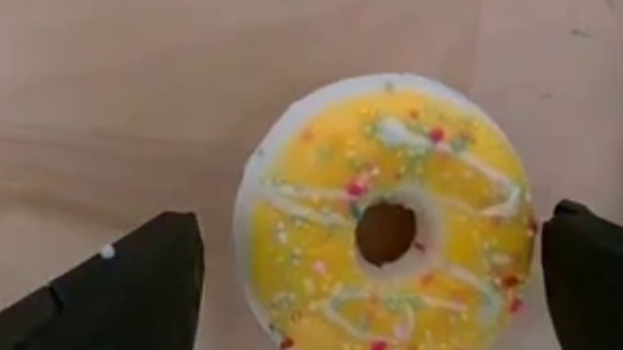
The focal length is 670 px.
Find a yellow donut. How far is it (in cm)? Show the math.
Pixel: (383, 164)
Opposite edges: (234, 228), (535, 228)
Size in the image = 535 − 234 = 301 px
Real size ≈ 4.7 cm
Depth = focal length × real size / size in the image = 670 × 4.7 / 301 = 10.5 cm
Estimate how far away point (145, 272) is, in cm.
7.8
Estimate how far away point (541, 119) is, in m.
0.123
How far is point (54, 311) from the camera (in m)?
0.067
